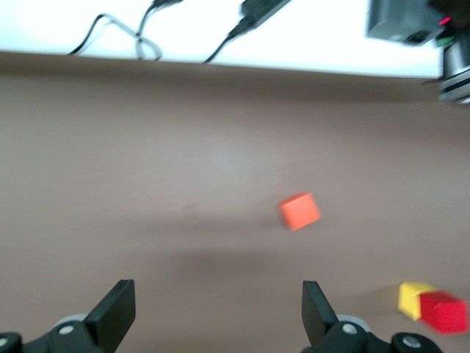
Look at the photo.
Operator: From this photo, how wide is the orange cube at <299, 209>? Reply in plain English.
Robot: Close to 6.2cm.
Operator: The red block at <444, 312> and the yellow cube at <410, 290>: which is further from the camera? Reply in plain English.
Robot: The farther one is the yellow cube.
